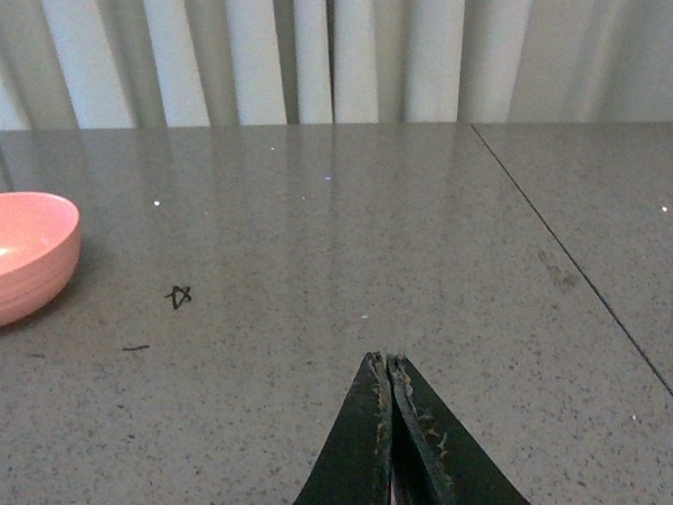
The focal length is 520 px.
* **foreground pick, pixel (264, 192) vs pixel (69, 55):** Pixel (264, 192)
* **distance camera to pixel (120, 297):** 14.7 inches
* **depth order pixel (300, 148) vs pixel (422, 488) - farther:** Pixel (300, 148)
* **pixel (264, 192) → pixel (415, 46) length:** 12.7 inches
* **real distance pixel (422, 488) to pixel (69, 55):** 29.6 inches
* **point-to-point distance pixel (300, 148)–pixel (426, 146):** 6.1 inches
